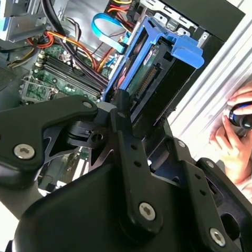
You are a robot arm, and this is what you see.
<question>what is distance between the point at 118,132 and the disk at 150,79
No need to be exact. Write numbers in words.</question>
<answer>Five centimetres</answer>
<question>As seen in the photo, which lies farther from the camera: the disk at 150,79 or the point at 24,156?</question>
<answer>The disk at 150,79</answer>
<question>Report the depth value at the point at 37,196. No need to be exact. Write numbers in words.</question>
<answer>Seven centimetres</answer>
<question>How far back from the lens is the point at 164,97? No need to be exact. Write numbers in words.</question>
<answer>Thirteen centimetres</answer>
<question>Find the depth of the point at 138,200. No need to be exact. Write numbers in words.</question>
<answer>Seven centimetres</answer>
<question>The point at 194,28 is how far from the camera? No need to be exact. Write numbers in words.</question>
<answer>Twenty-five centimetres</answer>
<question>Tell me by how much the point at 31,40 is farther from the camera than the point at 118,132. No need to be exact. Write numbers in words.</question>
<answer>Twenty-eight centimetres</answer>
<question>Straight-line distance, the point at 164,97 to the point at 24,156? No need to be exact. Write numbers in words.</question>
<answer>Nine centimetres</answer>
